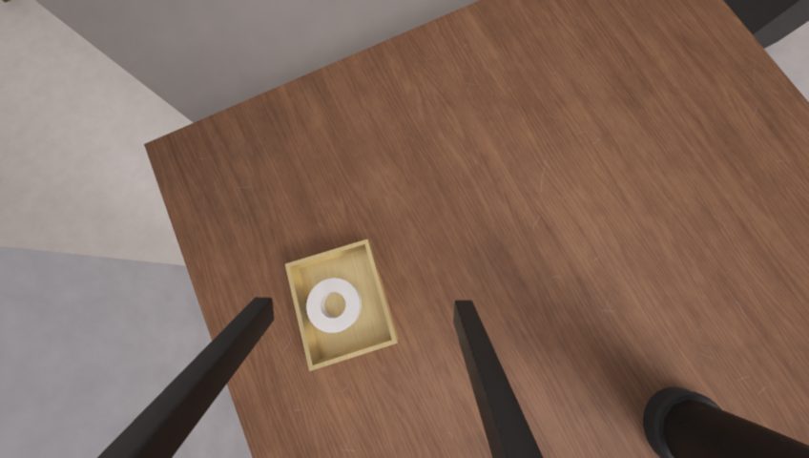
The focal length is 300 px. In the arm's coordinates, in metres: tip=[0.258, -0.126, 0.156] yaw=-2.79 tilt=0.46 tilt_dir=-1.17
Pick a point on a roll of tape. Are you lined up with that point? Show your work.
Roll of tape: at (320, 311)
Spot straight below the gripper: (390, 297)
Gap right in the image ~ -0.085 m
Gap up in the image ~ -0.018 m
Image right, in the arm's axes = (cos(yaw), sin(yaw)) = (cos(-2.79), sin(-2.79)) = (-0.939, -0.344)
Image up, in the arm's axes = (-sin(yaw), cos(yaw)) = (0.344, -0.939)
Move = gap right * image right + gap up * image up = -0.085 * (-0.939, -0.344) + (-0.018) * (0.344, -0.939) = (0.074, 0.046) m
Target = tip + move = (0.258, -0.126) + (0.074, 0.046) = (0.332, -0.080) m
Length of the move = sqrt(0.074**2 + 0.046**2) = 0.087 m
Lined up (within 0.02 m)? 0.087 >= 0.02, so no
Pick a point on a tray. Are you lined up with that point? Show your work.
Tray: at (335, 304)
Spot straight below the gripper: (390, 297)
Gap right in the image ~ -0.071 m
Gap up in the image ~ -0.011 m
Image right, in the arm's axes = (cos(yaw), sin(yaw)) = (cos(-2.79), sin(-2.79)) = (-0.939, -0.344)
Image up, in the arm's axes = (-sin(yaw), cos(yaw)) = (0.344, -0.939)
Move = gap right * image right + gap up * image up = -0.071 * (-0.939, -0.344) + (-0.011) * (0.344, -0.939) = (0.063, 0.035) m
Target = tip + move = (0.258, -0.126) + (0.063, 0.035) = (0.321, -0.091) m
Length of the move = sqrt(0.063**2 + 0.035**2) = 0.072 m
Lined up (within 0.02 m)? 0.072 >= 0.02, so no
